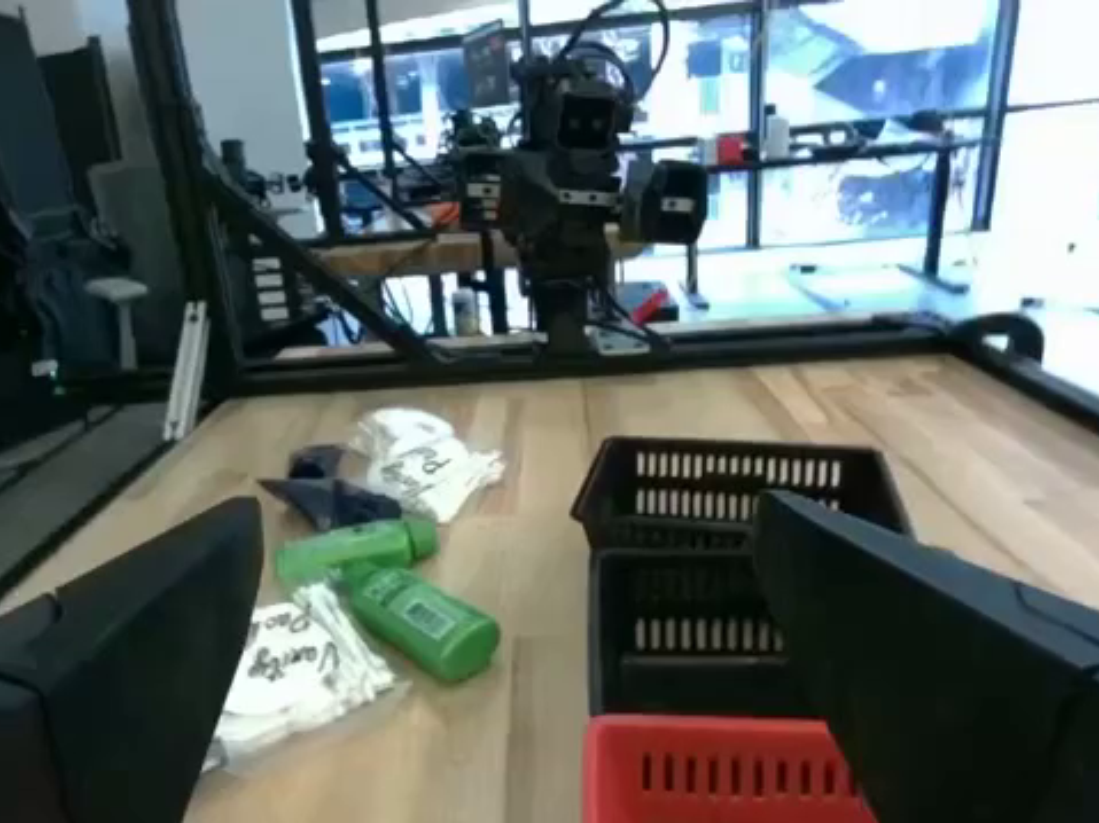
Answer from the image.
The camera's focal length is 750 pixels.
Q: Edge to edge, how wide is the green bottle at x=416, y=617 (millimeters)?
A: Maybe 35mm.
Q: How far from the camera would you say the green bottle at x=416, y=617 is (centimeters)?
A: 36.3cm, roughly.
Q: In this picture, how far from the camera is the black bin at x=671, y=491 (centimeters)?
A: 45.0cm or so.
